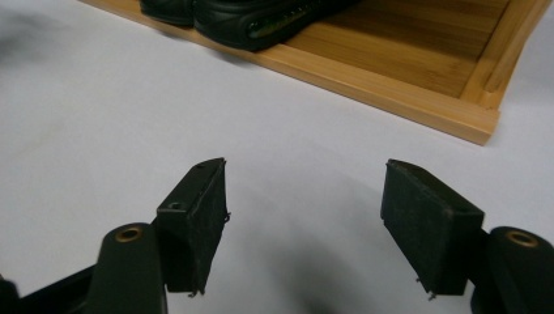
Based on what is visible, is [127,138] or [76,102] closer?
[127,138]

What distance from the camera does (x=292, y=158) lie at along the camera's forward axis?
0.530ft

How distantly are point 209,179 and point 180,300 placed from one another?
0.055 meters

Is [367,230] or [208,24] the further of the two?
[208,24]

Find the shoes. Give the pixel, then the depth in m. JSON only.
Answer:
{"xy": [261, 20], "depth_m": 0.200}

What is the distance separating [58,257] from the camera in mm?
141

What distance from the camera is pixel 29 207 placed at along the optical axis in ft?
0.533

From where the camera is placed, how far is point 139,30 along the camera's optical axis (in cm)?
27.6

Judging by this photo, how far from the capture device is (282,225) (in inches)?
5.43

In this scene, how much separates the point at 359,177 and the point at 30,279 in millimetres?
170

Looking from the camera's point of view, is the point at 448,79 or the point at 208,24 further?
the point at 208,24

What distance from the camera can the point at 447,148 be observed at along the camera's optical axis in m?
0.154

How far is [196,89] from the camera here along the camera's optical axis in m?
0.210

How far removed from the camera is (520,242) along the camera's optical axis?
0.060m

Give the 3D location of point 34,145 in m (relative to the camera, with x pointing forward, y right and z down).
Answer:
(0.194, -0.167, -0.008)

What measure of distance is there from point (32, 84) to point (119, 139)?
128 millimetres

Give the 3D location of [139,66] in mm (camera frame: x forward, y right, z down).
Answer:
(238, -116, -77)

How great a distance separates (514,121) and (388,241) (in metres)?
0.108
